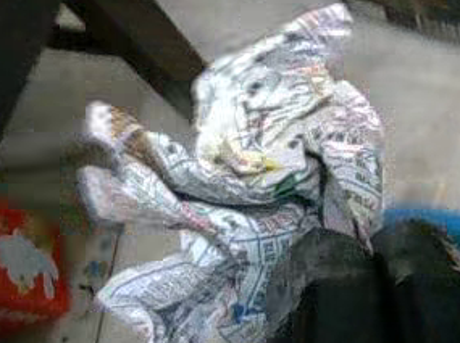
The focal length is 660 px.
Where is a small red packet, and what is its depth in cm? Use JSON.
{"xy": [0, 282], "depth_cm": 63.3}
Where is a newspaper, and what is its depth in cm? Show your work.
Pixel: (283, 165)
Endpoints: (113, 312), (381, 199)
Apparent size = √((381 - 113)² + (312 - 199)²) = 291 px
Real size ≈ 4.8 cm
Depth = focal length · real size / apparent size = 660 · 4.8 / 291 = 10.9 cm
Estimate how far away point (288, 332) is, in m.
0.07
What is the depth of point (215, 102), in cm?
11.2
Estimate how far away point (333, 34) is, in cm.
12.4
